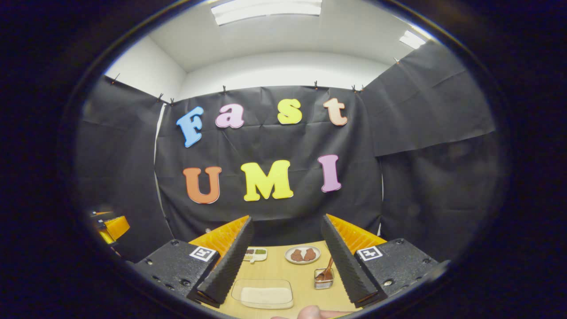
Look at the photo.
Operator: How far is the spot at (285, 156) from where the picture was taken? A rough figure will do. Say it as you would aloud.
Robot: one hundred three centimetres
Operator: How far is the spot at (215, 103) from where the picture was taken? A rough figure will do. Say it as you would aloud.
Robot: one hundred two centimetres
Operator: How far is the spot at (251, 68) from where the picture was taken? A rough figure will do. Say it as you would aloud.
Robot: one hundred forty-one centimetres
Operator: How far is the spot at (259, 262) from where the picture was taken? A rough figure will do. Say it as you would aloud.
Robot: fifty-nine centimetres
